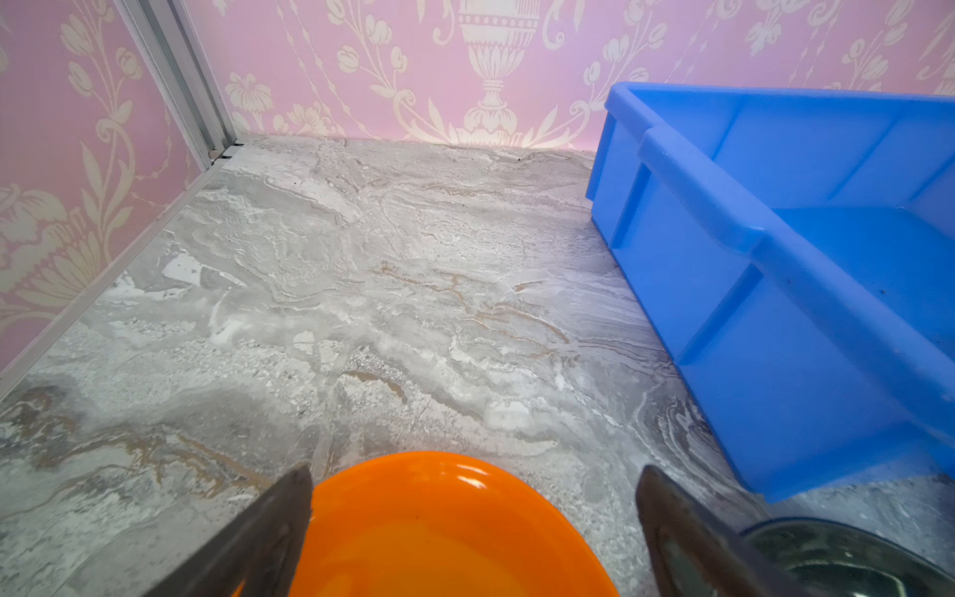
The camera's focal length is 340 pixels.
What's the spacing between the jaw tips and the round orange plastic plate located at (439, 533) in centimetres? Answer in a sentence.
The separation between the fingertips and the round orange plastic plate located at (439, 533) measures 5.4 cm.
